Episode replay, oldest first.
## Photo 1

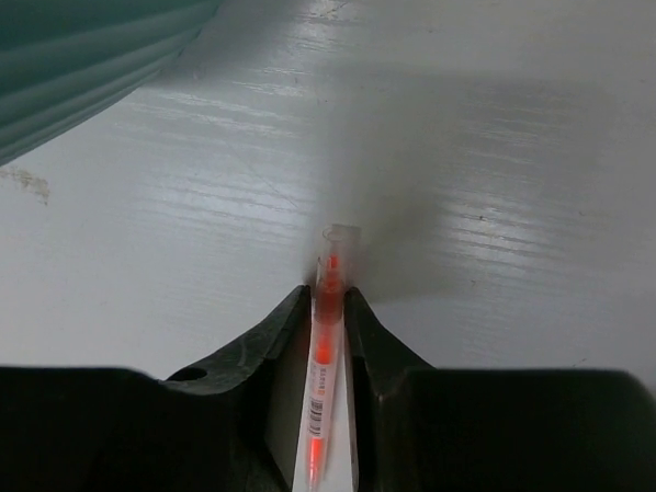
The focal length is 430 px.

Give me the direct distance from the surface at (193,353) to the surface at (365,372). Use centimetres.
11.9 cm.
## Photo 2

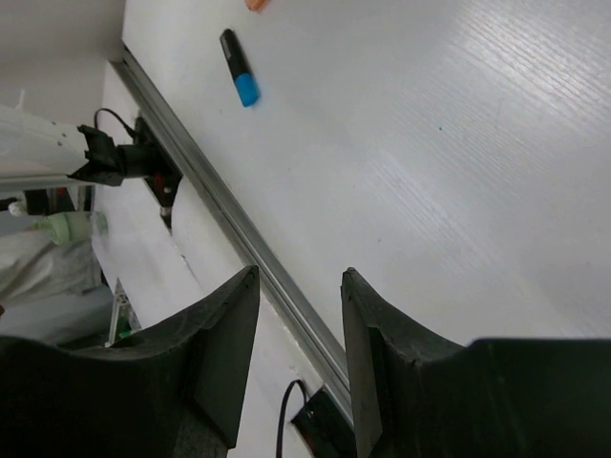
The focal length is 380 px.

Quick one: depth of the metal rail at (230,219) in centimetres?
57.2 cm.
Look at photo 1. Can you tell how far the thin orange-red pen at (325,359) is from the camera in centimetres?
16.0 cm.
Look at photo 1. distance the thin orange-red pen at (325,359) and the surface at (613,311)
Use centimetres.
9.9 cm.
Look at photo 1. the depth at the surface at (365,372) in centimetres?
7.8 cm.
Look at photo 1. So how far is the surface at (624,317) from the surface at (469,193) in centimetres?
7.0 cm.
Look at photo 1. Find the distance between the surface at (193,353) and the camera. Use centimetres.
17.8 cm.
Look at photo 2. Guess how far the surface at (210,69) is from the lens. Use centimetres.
53.6 cm.
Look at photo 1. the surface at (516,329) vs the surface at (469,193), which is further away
The surface at (516,329).
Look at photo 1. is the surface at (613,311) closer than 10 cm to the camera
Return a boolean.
False
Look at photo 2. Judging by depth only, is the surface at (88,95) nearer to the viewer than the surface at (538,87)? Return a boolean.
False
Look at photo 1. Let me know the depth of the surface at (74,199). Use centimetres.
14.4 cm.
